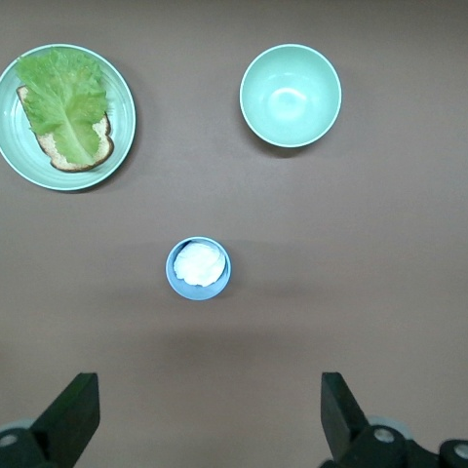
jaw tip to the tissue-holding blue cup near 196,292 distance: 15 in
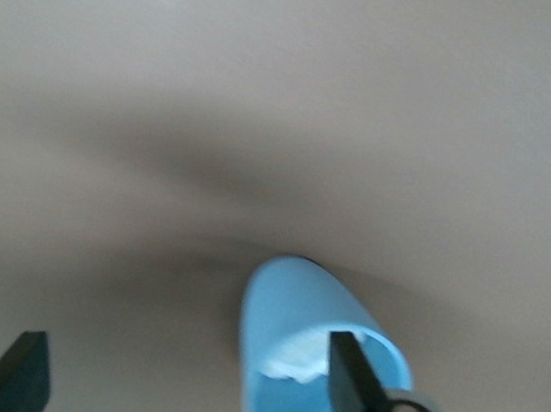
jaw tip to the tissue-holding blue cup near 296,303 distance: 4 in
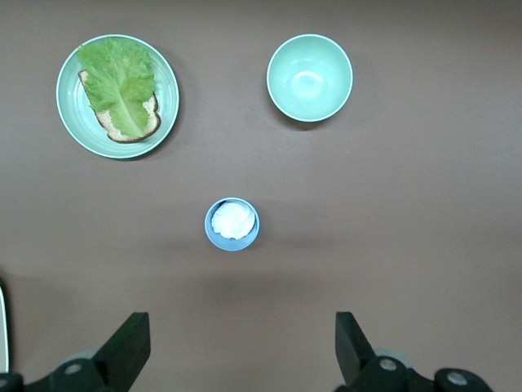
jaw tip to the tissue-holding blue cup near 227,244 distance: 15 in
